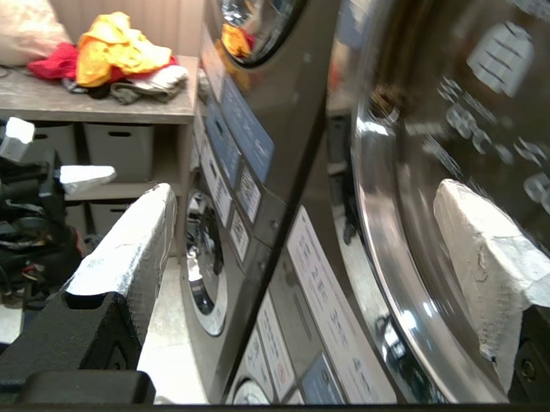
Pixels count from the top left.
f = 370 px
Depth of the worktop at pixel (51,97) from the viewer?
1.262m
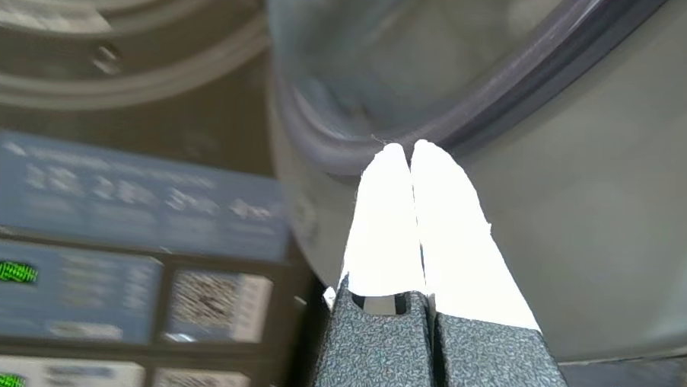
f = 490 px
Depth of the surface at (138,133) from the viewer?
0.479m
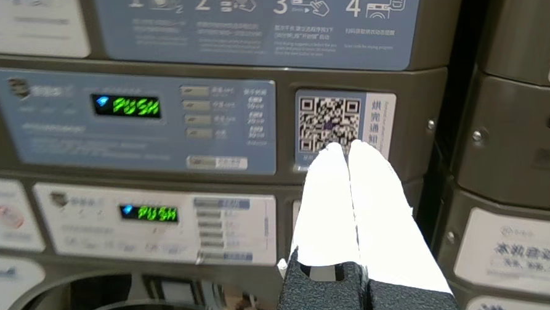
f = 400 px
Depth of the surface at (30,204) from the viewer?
0.496m
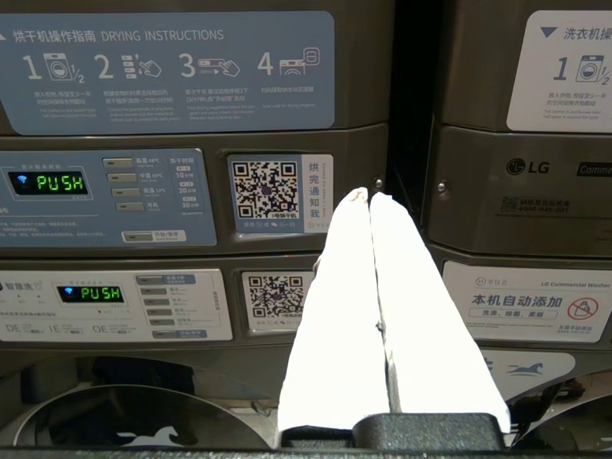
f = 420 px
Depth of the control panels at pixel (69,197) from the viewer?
0.421m
